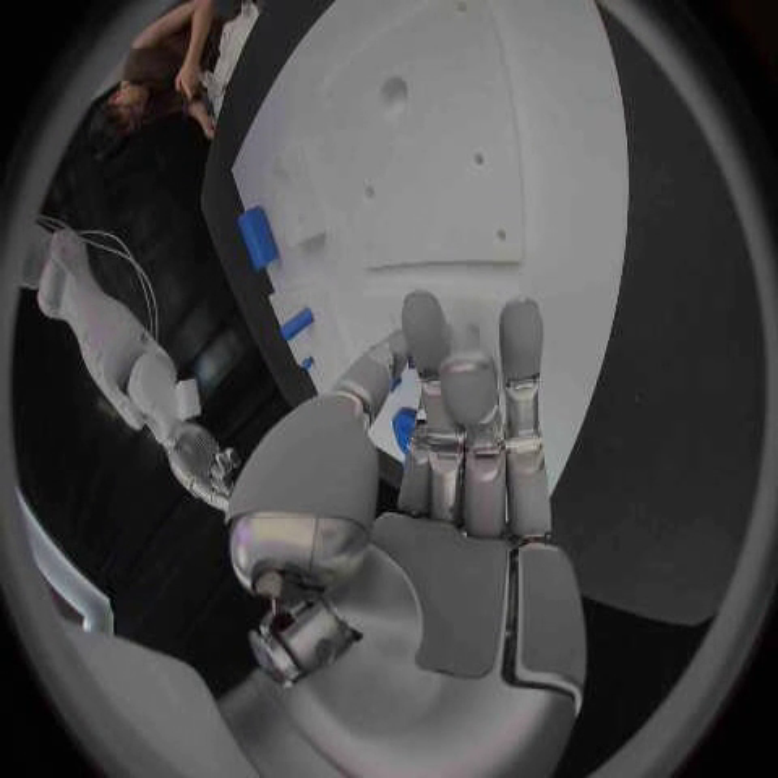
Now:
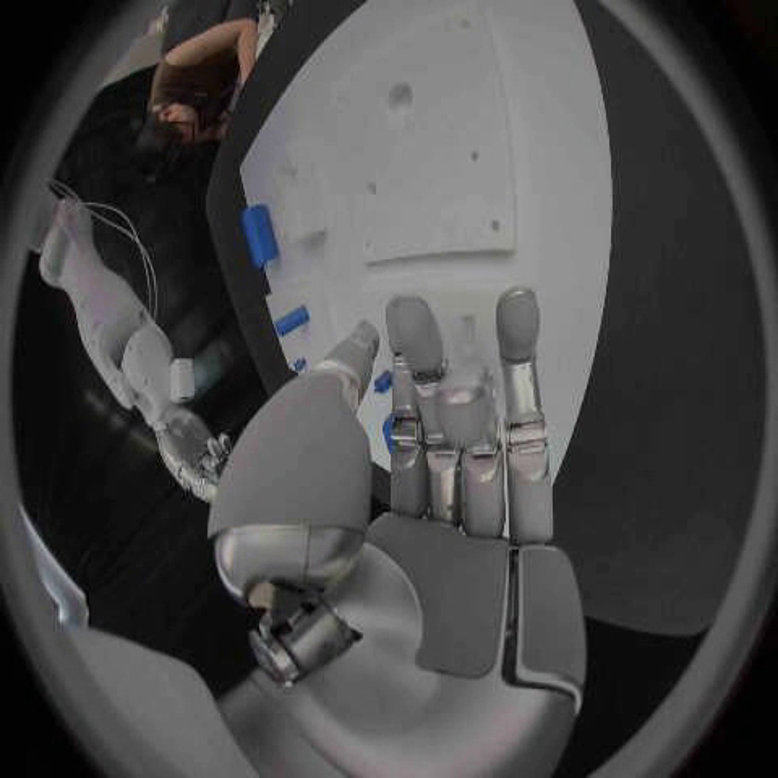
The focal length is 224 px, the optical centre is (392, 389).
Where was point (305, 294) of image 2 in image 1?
[308, 296]
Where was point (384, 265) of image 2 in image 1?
[387, 270]
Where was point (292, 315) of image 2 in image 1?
[297, 317]
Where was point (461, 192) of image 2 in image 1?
[464, 199]
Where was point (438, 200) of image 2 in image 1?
[440, 207]
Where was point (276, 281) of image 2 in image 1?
[278, 281]
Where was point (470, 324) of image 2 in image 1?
[475, 332]
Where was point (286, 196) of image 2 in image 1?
[281, 202]
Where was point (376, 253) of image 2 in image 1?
[378, 260]
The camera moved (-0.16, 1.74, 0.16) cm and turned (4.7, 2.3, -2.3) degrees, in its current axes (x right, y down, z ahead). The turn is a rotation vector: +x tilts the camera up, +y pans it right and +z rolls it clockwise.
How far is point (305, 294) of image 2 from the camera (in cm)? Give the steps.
Same point in image 1: (308, 296)
Lens distortion: too large to triangulate
Depth by eye ≈ 22.0 cm
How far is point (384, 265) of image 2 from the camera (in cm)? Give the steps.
Same point in image 1: (387, 270)
Lens distortion: too large to triangulate
Depth by eye ≈ 15.6 cm
